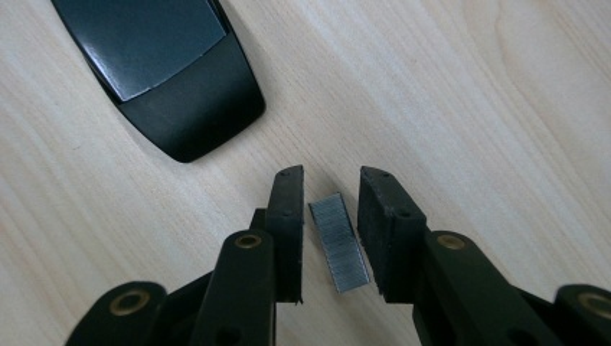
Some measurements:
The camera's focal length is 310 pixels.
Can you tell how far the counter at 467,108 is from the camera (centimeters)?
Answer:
12.3
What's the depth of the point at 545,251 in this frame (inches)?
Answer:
4.8
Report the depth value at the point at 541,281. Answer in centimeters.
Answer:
12.2
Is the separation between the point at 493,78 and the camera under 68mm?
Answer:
No.
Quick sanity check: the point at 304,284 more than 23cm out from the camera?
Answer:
No.
